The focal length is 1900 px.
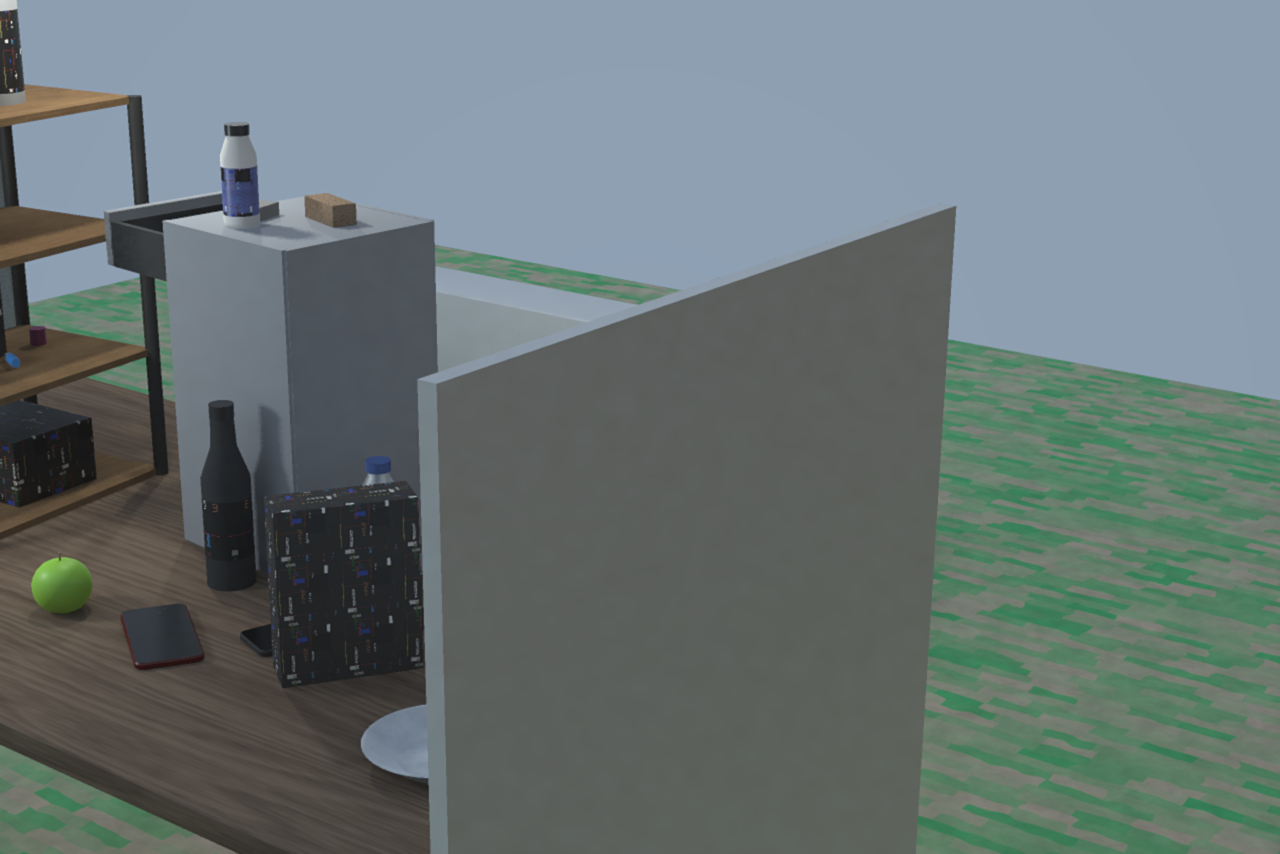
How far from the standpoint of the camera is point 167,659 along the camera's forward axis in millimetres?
2113

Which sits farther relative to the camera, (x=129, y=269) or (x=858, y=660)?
(x=129, y=269)

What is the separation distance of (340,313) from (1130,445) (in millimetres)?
3962

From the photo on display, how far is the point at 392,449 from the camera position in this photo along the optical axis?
2395 mm

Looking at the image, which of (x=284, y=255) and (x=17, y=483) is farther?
(x=17, y=483)

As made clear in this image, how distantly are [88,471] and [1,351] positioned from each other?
202mm

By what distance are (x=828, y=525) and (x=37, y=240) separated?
1156 mm

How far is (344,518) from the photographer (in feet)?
6.662

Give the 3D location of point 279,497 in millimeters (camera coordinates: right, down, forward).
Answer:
(-389, 76, 2048)

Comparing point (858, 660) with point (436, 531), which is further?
point (858, 660)

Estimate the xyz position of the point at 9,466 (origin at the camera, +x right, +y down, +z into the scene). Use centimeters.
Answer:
(-84.4, 5.3, 254.1)

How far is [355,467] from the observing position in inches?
92.69

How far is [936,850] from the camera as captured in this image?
11.574ft

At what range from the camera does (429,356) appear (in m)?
2.408

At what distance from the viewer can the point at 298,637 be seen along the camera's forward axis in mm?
2053

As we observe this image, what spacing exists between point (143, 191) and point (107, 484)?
410 millimetres

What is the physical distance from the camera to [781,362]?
189.7 cm
